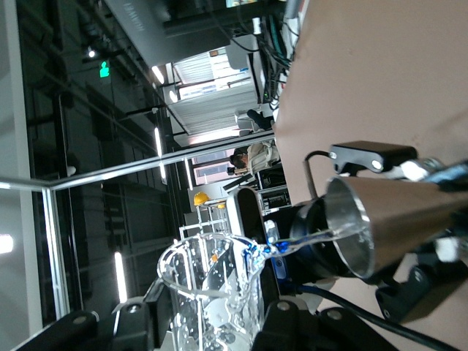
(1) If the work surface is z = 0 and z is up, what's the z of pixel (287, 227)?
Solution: Its height is 6.4 in.
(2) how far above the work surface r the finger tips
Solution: The drop is 8.7 in.
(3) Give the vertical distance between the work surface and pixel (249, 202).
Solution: It's 7.6 in up.
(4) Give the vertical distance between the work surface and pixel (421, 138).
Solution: It's 0.0 in up.
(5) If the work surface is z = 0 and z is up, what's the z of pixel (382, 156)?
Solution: It's 4.1 in up.
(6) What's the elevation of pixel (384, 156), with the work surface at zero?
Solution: It's 4.1 in up.
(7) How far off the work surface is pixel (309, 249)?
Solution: Its height is 6.0 in.
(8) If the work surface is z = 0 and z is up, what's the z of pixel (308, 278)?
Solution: It's 6.2 in up.
